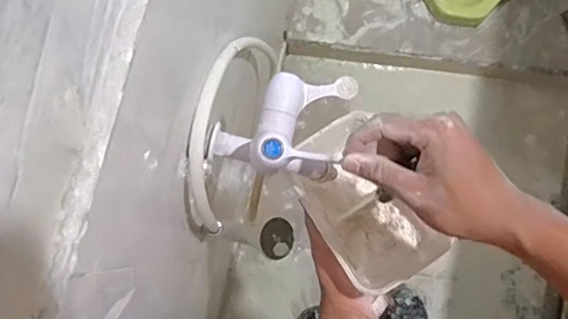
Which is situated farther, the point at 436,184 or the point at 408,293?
the point at 408,293

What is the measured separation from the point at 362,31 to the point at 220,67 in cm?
91.8

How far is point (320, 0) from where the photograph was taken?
1.361 meters

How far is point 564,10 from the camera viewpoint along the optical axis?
136.9 cm

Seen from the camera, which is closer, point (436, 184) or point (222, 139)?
point (436, 184)

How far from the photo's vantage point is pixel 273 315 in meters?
1.312

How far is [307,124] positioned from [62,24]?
114.7 cm

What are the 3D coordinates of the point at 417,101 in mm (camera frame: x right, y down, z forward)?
(349, -152, 1381)

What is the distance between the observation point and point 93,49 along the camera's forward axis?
0.869ft

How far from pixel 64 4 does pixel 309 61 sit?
1.207 m

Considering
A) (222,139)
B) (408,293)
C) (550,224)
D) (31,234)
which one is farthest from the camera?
(408,293)

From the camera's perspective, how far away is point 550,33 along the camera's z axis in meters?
1.341

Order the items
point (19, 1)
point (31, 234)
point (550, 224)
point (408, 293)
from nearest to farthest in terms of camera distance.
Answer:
point (19, 1) < point (31, 234) < point (550, 224) < point (408, 293)

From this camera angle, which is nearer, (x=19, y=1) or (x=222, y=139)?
(x=19, y=1)

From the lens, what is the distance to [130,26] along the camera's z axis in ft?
0.953

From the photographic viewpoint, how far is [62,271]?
269 mm

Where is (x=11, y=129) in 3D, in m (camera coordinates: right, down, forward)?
(-0.107, -0.012, 0.208)

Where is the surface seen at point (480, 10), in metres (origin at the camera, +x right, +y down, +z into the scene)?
(0.498, -0.376, 1.339)

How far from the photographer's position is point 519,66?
133.8cm

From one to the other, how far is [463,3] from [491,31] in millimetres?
101

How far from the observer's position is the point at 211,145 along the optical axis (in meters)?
0.490

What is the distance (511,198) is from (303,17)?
3.442ft

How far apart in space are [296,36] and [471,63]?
17.80 inches
